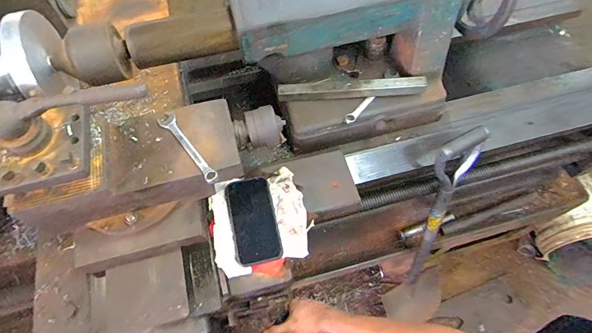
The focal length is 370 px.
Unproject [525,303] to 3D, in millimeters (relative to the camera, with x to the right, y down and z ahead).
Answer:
(914, 545, 1458)

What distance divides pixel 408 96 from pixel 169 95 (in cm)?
49.4

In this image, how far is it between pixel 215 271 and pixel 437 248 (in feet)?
2.775

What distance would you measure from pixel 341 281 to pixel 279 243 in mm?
867

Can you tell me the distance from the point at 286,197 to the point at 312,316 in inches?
8.50

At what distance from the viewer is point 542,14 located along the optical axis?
1.141 metres

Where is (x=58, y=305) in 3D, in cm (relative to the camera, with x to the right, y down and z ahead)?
(-40.3, 23.7, 62.3)

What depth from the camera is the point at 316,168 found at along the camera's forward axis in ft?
2.362

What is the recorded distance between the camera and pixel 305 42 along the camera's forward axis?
63.7 cm

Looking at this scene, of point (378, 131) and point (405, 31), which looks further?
point (378, 131)

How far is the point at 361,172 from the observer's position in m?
0.787

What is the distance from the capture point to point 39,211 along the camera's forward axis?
0.549m

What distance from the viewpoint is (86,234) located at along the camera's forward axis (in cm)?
62.4

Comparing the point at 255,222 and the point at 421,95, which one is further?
the point at 421,95

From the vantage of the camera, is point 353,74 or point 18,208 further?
point 353,74

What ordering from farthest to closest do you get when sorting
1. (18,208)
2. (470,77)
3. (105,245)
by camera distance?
(470,77) → (105,245) → (18,208)

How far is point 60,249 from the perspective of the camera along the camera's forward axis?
0.662 meters

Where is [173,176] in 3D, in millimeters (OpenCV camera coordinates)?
(-191, 16, 572)

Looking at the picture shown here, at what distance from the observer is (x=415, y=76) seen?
733 millimetres

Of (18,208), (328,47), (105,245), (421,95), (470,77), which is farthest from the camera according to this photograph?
(470,77)

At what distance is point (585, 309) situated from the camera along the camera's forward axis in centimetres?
149.2

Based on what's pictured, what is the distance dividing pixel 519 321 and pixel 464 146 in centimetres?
109.0

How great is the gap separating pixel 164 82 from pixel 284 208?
1.197 ft
